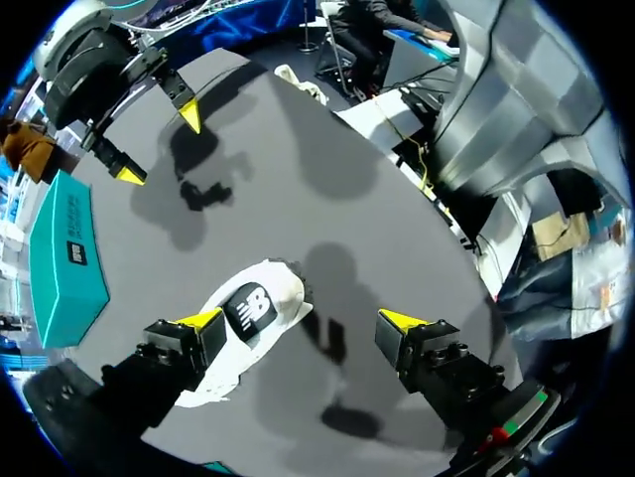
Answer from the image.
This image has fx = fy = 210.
How far back from the lens is the spot at pixel (x=248, y=158)? Answer in cm. Just the number.
33.9
Report the depth value at the spot at pixel (x=295, y=206). Answer in cm. Just the number.
31.6
Report the depth difference of the spot at pixel (x=216, y=157) with respect to the spot at pixel (x=370, y=405). Answer in cm. Just the number.
10.2
Which is closer to the camera if you compare the spot at pixel (x=163, y=192) and the spot at pixel (x=395, y=75)?
spot at pixel (x=163, y=192)
